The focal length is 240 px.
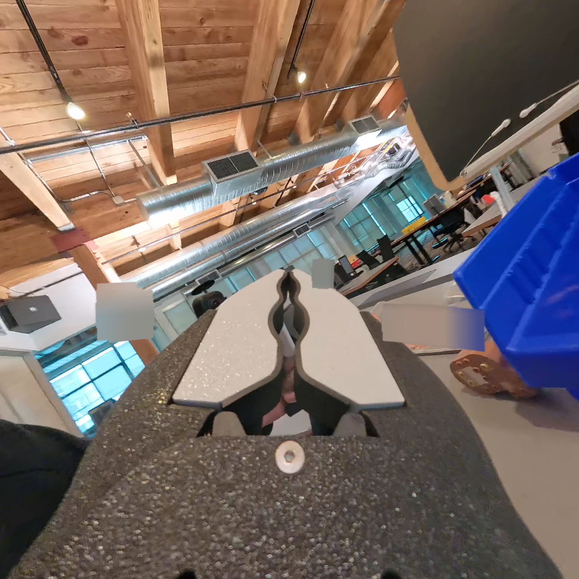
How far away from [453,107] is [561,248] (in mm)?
426

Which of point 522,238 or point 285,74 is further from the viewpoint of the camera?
point 285,74

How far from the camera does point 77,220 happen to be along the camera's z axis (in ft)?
9.483

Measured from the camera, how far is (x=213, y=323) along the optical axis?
3.48 inches

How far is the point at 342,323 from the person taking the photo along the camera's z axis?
0.295 ft

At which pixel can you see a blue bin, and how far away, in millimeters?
[532,282], 178 millimeters

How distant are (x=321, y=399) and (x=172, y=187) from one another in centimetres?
324.3

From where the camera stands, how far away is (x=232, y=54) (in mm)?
2547

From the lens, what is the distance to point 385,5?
3171 millimetres

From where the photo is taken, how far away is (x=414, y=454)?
2.00 inches

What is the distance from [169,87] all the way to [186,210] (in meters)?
1.199

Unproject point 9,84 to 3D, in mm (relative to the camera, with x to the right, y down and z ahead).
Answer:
(-2072, -1516, 1800)

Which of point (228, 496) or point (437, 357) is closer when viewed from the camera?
point (228, 496)

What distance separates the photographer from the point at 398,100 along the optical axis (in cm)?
496.8

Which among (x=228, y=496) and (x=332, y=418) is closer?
(x=228, y=496)

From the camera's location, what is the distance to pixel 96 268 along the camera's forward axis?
9.259ft

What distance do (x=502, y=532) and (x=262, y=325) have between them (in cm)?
7.2

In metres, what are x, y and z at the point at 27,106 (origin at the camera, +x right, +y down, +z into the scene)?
(-2.113, -1.477, 1.958)
